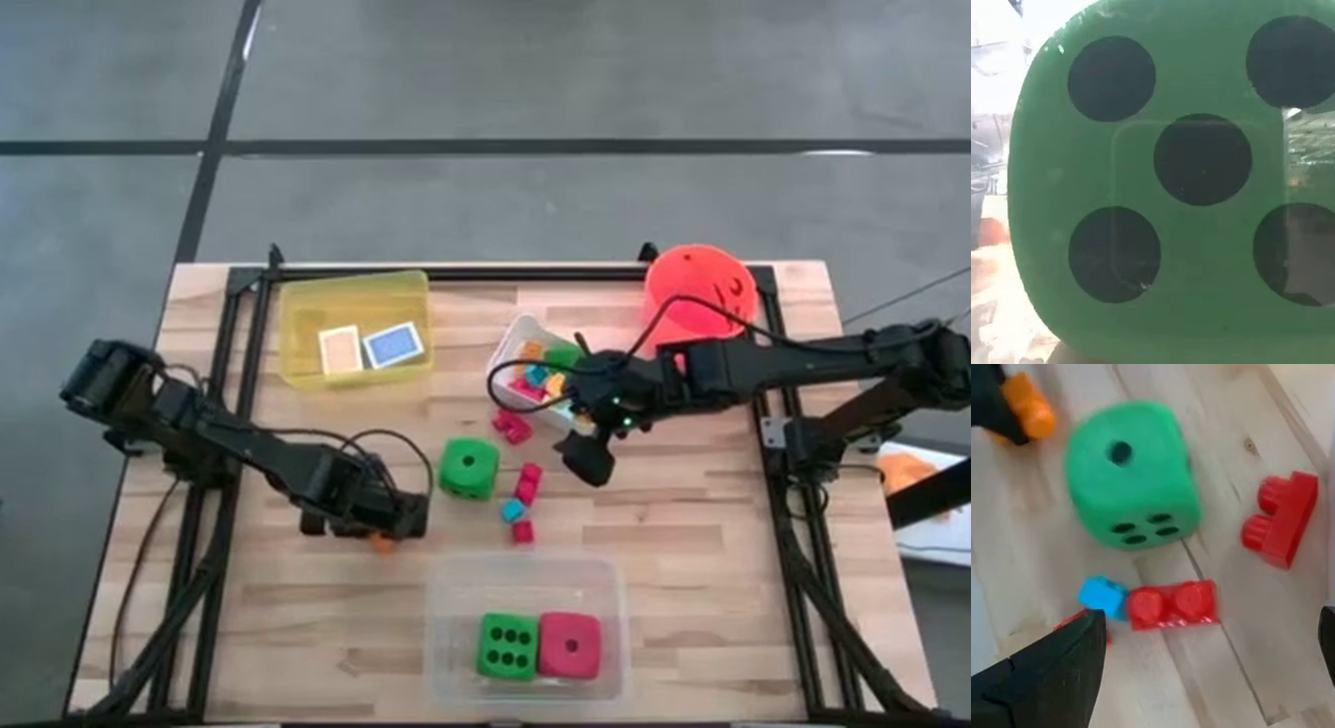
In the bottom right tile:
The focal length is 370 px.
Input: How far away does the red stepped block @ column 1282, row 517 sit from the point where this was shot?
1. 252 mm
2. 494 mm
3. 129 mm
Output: 1
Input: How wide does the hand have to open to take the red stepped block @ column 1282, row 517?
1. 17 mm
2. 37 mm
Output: 2
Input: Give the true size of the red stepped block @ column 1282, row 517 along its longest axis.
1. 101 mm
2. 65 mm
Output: 2
